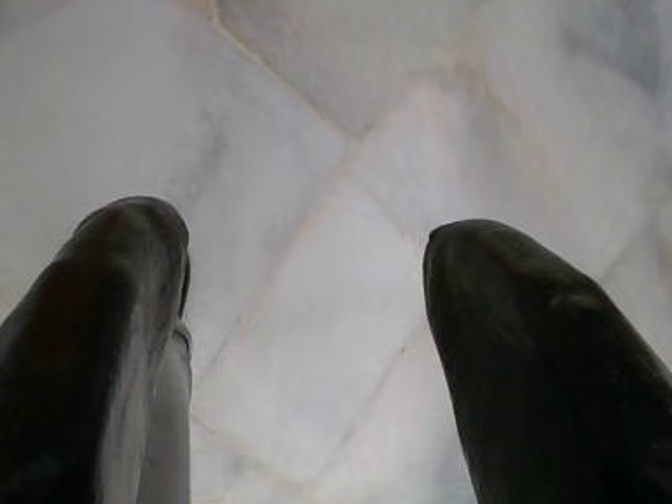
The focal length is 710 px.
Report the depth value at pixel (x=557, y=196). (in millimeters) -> 716 millimeters
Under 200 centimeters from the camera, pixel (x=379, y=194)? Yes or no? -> yes
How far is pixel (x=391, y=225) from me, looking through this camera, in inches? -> 26.7 inches
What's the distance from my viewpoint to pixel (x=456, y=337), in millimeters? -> 91 millimeters
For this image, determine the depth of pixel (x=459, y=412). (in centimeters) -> 9.1 centimeters
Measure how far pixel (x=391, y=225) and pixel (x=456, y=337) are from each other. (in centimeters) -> 58.9 centimeters
